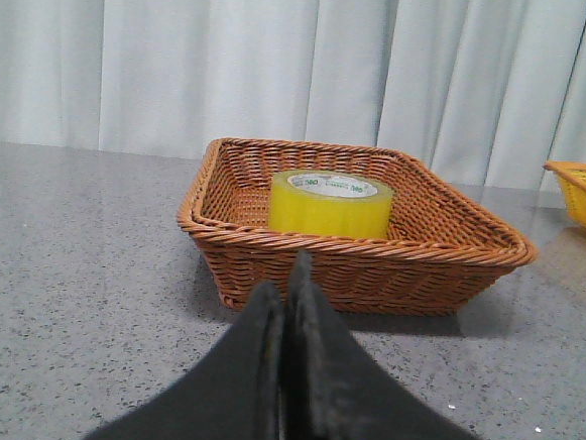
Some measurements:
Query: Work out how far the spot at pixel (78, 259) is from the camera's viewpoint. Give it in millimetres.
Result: 401 millimetres
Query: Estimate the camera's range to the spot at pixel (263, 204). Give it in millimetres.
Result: 565 millimetres
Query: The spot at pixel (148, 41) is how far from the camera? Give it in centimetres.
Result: 72 centimetres
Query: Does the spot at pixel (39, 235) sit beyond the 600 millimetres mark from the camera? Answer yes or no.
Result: No
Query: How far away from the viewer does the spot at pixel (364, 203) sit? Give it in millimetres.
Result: 407 millimetres
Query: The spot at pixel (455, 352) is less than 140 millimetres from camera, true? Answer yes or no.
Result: No
